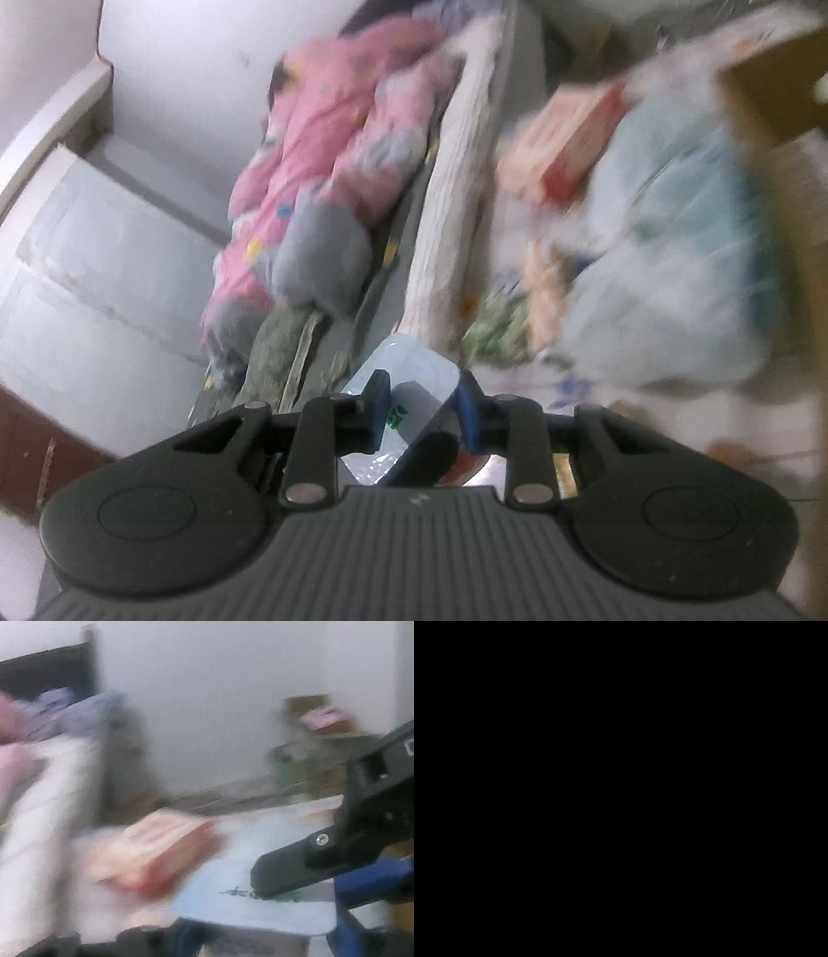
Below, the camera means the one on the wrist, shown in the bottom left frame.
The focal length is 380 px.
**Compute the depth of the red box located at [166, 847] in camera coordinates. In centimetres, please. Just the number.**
53.1

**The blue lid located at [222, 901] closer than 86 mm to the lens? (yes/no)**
No.

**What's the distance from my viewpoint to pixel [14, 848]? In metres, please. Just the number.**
0.573

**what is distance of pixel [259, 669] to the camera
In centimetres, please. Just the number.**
193.2

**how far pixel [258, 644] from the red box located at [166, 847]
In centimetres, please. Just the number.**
162.6

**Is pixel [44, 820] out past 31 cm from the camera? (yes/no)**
Yes.

